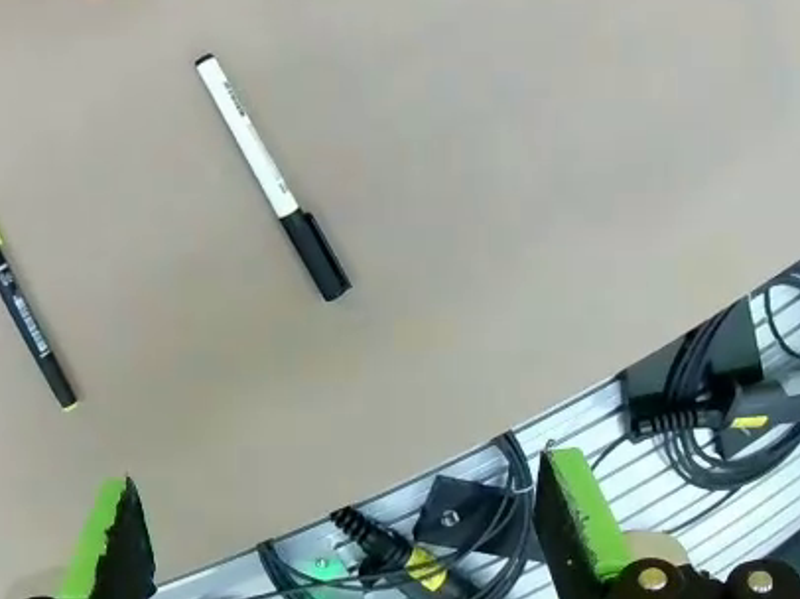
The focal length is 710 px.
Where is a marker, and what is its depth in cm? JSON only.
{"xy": [302, 227], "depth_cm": 35.2}
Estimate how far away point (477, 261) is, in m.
0.371
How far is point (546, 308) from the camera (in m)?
0.380
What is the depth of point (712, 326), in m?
0.528
